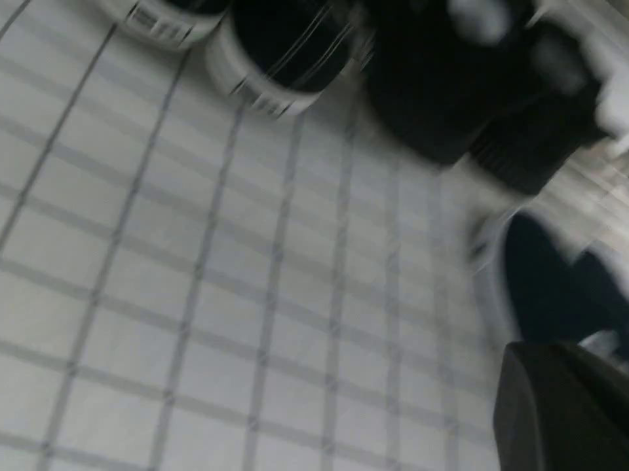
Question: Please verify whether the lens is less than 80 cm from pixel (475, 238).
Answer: yes

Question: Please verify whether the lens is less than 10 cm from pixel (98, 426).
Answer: no

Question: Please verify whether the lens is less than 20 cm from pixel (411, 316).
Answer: no

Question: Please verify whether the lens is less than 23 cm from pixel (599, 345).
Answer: no

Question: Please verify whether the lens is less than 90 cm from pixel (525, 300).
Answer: yes

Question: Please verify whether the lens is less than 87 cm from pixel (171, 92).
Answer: yes

